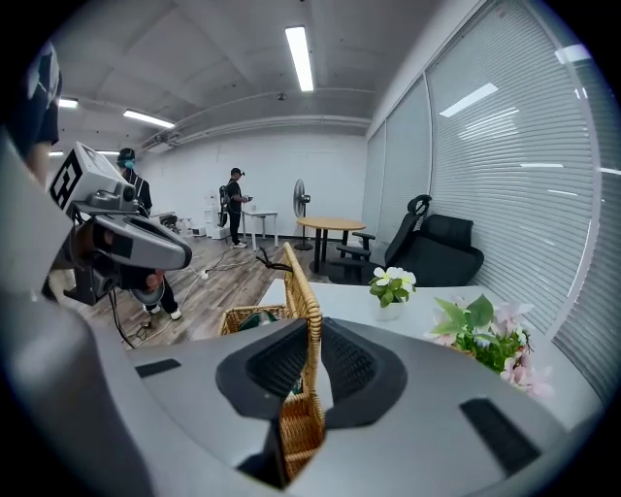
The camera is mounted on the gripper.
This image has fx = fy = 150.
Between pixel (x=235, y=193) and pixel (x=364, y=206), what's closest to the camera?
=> pixel (x=235, y=193)
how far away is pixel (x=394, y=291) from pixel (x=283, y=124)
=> 3.91 m
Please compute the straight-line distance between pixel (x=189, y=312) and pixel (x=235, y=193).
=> 2.27 m
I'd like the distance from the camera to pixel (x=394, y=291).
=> 0.30 m
